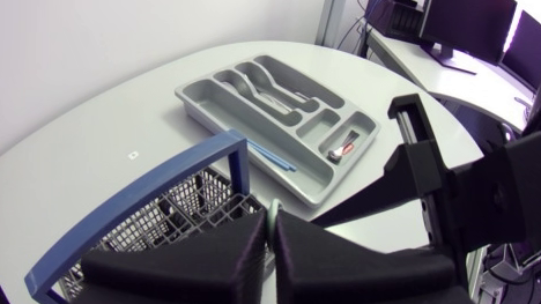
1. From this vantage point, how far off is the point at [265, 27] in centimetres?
95.0 centimetres
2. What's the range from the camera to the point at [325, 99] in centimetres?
59.9 centimetres
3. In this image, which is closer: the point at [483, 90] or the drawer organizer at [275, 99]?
the drawer organizer at [275, 99]
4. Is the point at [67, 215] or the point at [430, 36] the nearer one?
the point at [67, 215]
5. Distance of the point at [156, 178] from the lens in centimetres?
15.9 centimetres
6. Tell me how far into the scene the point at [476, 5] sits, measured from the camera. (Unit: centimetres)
80.9 centimetres
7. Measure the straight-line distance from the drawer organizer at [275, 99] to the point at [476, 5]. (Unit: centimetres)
115.0 centimetres
